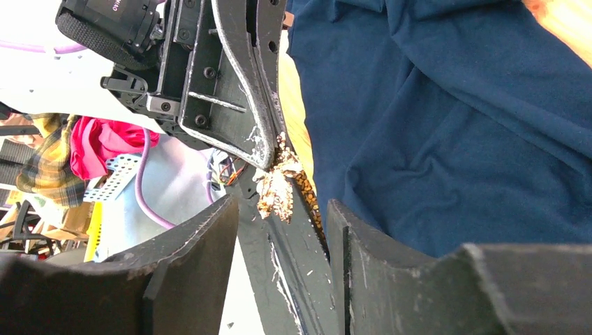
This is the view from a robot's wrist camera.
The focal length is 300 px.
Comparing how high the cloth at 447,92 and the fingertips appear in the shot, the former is higher.
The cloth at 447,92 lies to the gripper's right.
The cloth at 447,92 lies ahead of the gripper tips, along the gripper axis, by 15.8 centimeters.
